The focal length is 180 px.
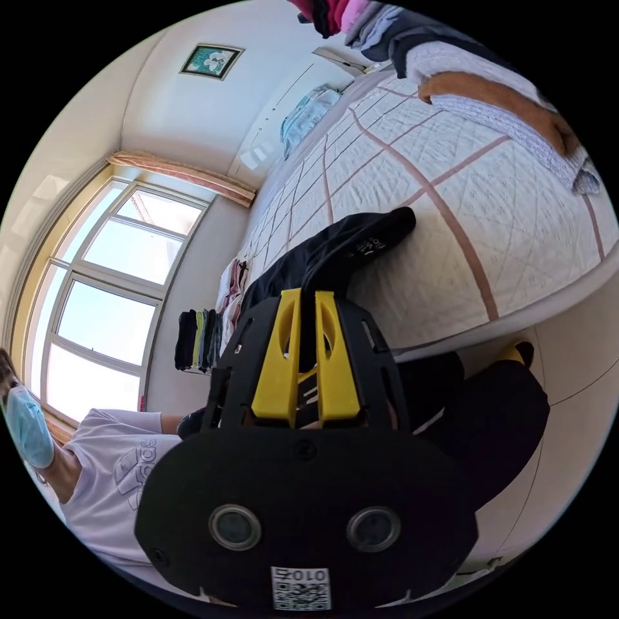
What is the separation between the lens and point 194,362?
3.066 feet

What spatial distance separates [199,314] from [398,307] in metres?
1.152

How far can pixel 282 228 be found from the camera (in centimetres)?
62.2

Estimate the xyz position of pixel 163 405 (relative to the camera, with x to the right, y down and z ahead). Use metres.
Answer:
(-1.152, 0.698, 1.031)

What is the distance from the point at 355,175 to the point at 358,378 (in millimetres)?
415

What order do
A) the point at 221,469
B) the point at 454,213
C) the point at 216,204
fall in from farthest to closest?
the point at 216,204 → the point at 454,213 → the point at 221,469

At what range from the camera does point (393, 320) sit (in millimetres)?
213

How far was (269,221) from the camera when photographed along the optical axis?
855mm

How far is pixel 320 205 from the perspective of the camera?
405 millimetres

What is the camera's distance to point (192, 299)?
1.404 meters

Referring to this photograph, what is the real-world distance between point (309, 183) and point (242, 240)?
1.318m

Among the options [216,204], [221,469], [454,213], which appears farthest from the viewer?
[216,204]

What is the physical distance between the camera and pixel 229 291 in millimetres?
847

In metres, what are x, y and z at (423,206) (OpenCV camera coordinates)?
(0.140, -0.136, 0.174)

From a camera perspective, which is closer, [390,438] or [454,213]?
[390,438]

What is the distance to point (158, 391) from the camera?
104.8cm

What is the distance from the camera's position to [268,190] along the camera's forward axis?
4.453 ft

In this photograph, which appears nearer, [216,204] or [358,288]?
[358,288]

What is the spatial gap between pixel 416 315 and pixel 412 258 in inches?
2.68

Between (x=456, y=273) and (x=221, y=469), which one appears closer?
(x=221, y=469)

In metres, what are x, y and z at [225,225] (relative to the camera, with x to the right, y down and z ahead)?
(-0.958, -1.026, 1.758)

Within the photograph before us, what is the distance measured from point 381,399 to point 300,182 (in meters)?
0.821

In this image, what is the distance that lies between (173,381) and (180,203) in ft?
7.108
